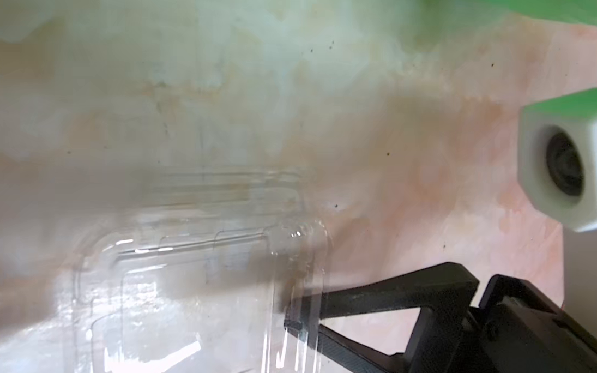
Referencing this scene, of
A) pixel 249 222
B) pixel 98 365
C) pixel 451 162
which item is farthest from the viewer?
pixel 451 162

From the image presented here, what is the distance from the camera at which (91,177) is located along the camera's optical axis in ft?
0.333

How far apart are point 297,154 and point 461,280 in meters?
0.080

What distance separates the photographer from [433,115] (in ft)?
0.737

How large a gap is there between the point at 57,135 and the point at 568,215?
139 mm

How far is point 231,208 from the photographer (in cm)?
14.1

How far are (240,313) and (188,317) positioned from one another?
26 millimetres

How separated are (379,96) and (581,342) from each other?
11.3cm

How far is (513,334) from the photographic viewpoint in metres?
0.142

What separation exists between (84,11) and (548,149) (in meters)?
0.130

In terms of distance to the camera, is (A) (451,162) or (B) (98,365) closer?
(B) (98,365)

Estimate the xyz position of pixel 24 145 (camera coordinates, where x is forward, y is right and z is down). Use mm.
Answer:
(88, -75, -11)

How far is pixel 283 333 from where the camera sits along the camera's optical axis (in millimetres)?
178

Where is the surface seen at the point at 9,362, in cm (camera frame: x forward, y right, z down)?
(9.4, -8.8, 5.1)

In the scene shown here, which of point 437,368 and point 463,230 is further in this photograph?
point 463,230

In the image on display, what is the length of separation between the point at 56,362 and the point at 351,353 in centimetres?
11.7

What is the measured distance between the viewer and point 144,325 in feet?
0.407

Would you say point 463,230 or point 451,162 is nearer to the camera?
point 451,162

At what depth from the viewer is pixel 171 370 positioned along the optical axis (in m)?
0.136

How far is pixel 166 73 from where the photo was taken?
11.2 cm

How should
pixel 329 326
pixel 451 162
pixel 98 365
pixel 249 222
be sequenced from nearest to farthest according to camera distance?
pixel 98 365 < pixel 249 222 < pixel 329 326 < pixel 451 162

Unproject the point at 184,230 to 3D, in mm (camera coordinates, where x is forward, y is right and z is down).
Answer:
(128, -42, 15)

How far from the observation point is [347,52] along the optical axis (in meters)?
0.166
